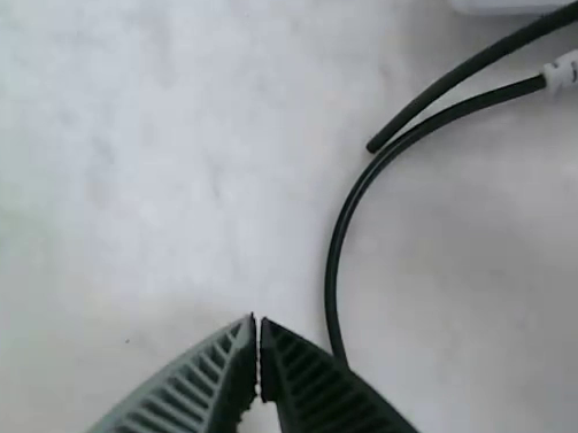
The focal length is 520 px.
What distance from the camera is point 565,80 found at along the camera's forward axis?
0.439ft

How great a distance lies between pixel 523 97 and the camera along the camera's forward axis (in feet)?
0.472

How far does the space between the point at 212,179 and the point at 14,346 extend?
7.4 centimetres

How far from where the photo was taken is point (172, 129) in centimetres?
15.5

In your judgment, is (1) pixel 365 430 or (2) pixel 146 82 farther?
(2) pixel 146 82

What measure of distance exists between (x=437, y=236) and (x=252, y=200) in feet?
0.170

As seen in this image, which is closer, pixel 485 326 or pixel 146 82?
pixel 485 326

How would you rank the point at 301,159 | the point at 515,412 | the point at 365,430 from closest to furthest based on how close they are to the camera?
the point at 365,430 < the point at 515,412 < the point at 301,159

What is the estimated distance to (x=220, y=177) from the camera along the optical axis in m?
0.150

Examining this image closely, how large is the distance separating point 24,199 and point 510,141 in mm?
141

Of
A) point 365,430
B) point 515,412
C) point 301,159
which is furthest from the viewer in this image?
point 301,159

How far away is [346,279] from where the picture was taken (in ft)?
0.456

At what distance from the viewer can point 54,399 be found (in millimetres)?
142

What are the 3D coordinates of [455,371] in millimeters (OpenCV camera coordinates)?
(42, 39, 130)

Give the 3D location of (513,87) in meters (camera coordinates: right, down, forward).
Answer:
(0.058, -0.033, 0.136)

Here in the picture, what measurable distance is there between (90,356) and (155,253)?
3.4 cm

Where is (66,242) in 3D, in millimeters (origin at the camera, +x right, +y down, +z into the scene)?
(-65, 8, 152)

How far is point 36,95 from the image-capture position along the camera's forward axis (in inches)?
6.45

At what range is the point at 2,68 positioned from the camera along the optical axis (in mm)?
168

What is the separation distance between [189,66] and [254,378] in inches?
3.73

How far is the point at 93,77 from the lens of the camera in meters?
0.162

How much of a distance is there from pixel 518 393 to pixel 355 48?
103mm
